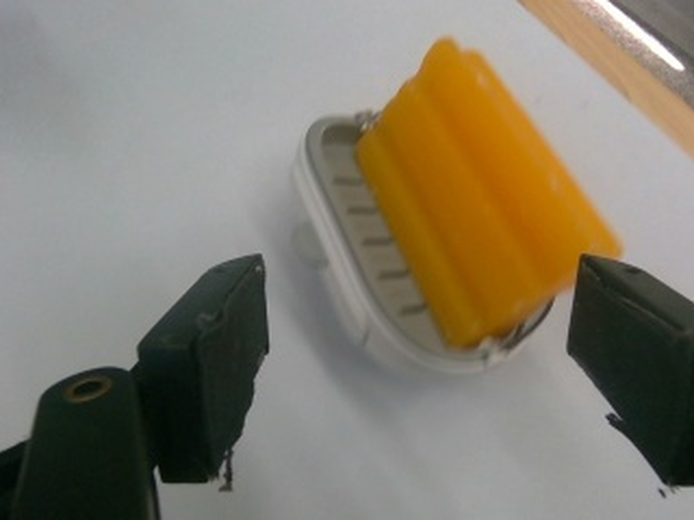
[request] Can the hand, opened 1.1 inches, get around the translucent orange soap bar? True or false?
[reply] False
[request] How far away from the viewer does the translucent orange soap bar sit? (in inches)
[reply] 6.8 inches
